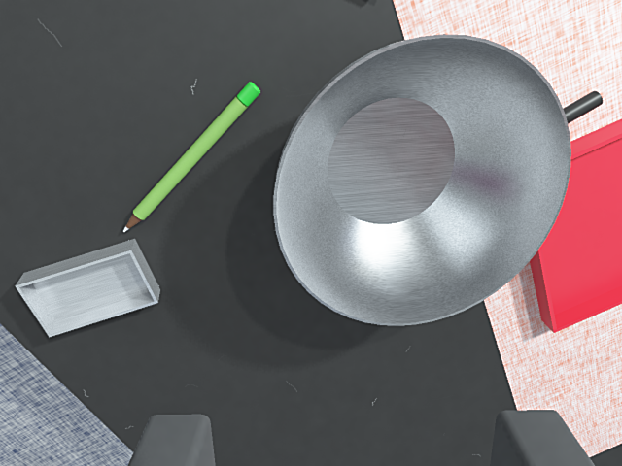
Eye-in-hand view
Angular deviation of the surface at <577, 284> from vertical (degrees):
90 deg
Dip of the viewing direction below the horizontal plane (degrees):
62 deg
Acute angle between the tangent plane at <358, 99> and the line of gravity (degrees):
47 deg
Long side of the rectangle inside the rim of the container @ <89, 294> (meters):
0.074 meters
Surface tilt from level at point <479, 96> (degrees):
50 deg
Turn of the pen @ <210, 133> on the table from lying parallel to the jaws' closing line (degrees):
43 deg
